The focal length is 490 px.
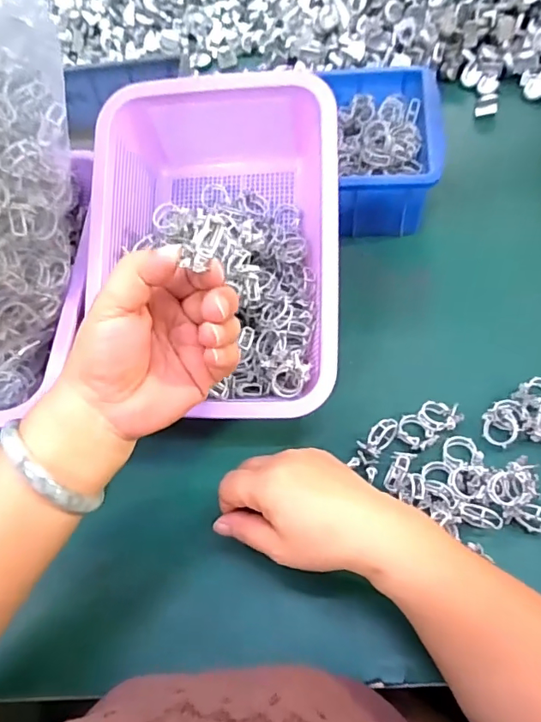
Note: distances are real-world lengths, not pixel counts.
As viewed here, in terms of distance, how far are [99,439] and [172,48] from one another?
630 millimetres

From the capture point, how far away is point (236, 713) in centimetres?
23.1

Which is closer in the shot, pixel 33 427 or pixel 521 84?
pixel 33 427

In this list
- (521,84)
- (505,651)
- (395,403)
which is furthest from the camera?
(521,84)

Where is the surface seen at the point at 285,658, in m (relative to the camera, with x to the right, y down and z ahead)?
(0.010, 0.201, 0.315)

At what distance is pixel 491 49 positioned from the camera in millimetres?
624

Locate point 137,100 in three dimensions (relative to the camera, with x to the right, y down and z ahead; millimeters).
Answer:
(-109, -210, 428)

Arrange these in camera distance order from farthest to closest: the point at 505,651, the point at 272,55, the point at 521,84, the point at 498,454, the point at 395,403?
the point at 272,55 → the point at 521,84 → the point at 395,403 → the point at 498,454 → the point at 505,651

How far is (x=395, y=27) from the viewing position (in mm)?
626

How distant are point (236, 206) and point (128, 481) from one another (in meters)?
0.25

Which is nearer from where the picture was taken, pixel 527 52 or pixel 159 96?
pixel 159 96

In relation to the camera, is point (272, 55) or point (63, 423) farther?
point (272, 55)

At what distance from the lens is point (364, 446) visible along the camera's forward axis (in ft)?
1.23

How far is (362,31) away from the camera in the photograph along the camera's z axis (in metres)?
0.64

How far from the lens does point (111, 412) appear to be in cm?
26.4

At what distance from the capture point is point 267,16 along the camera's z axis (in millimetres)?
720

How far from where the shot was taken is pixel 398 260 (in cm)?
51.0

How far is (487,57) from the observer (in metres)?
0.62

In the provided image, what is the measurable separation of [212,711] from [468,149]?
1.938 feet

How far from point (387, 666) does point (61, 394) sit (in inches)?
10.44

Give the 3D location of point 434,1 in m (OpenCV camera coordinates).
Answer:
(0.192, -0.417, 0.623)

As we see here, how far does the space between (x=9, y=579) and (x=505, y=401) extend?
0.37m

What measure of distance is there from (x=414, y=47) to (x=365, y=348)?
1.285ft
